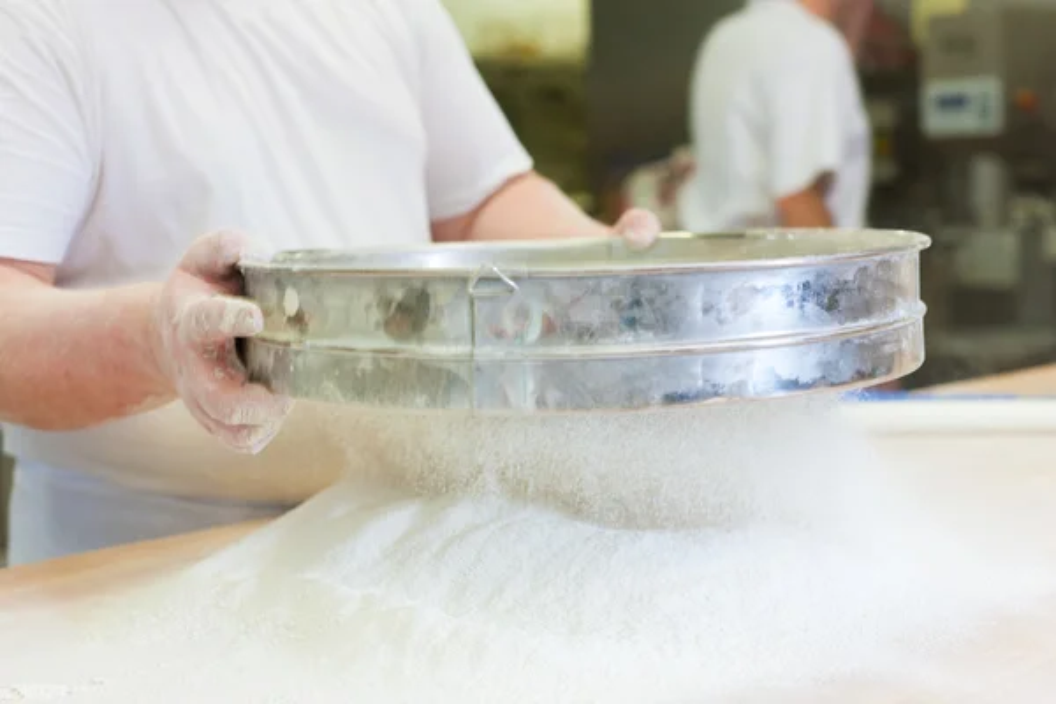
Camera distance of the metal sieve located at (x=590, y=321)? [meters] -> 1.14 m
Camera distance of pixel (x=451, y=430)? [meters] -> 1.34 m
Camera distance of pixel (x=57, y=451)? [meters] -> 1.66 m
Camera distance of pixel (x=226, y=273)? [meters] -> 1.30 m
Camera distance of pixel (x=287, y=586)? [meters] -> 1.36 m
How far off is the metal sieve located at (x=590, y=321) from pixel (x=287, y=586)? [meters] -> 0.34 m
